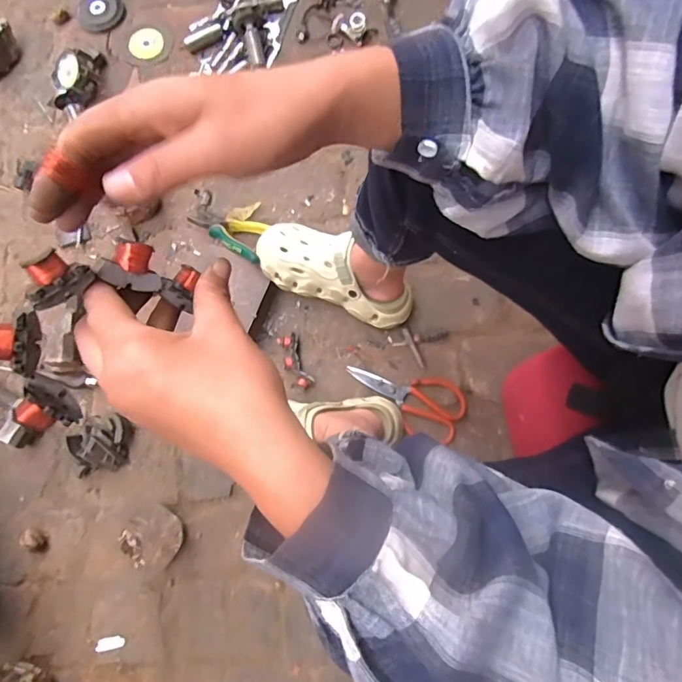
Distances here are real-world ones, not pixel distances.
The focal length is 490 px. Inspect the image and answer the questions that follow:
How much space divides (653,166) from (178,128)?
26.3 cm

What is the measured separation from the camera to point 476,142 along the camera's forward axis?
0.894 ft

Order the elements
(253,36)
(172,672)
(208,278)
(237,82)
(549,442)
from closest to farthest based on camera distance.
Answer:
(237,82), (208,278), (549,442), (172,672), (253,36)

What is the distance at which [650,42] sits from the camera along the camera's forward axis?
258 mm

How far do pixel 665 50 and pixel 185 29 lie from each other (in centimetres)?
88.0

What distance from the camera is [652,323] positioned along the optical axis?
0.31 m

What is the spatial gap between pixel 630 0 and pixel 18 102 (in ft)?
3.28

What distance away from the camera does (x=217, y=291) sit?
272 millimetres

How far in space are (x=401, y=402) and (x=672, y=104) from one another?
0.59 metres

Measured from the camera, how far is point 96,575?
0.76 meters

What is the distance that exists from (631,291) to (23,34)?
111.0 centimetres

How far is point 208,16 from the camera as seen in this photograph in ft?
2.92

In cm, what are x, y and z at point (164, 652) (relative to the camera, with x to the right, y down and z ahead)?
(-26.8, 47.2, 74.0)

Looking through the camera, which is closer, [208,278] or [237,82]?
[237,82]

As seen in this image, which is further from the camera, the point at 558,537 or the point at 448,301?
the point at 448,301

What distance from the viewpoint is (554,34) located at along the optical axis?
0.25 metres

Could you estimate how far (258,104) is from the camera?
9.23 inches

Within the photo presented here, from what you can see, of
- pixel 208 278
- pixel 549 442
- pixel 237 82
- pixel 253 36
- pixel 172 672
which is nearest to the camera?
pixel 237 82

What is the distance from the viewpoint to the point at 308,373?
0.81m

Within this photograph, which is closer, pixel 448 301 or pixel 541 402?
pixel 541 402

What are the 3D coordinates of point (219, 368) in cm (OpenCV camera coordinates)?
(-5.8, 1.3, 23.4)

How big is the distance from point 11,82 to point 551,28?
39.48 inches

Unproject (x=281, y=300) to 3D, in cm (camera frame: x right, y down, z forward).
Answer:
(-10.1, -6.8, 83.3)
